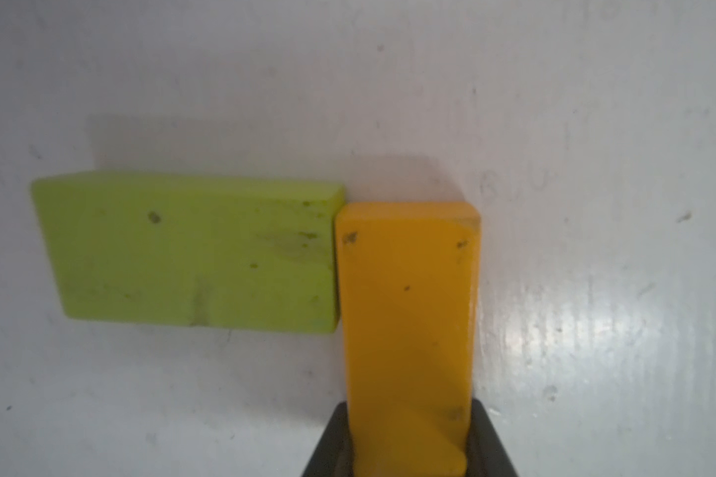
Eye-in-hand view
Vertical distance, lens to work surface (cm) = 7.6
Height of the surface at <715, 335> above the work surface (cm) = 0.0
